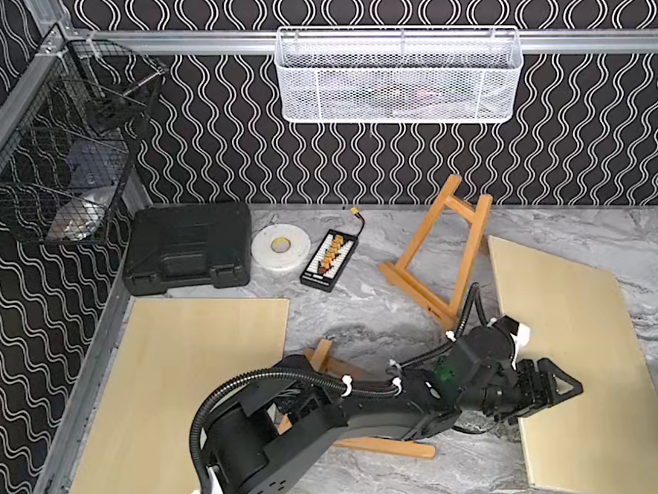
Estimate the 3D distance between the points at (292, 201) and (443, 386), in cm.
67.8
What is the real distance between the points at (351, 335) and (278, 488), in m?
0.52
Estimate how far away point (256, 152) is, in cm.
117.6
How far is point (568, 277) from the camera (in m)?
1.11
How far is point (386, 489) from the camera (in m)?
0.85
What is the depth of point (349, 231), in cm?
118.2
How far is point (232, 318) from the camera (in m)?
1.05
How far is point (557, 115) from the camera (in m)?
1.10
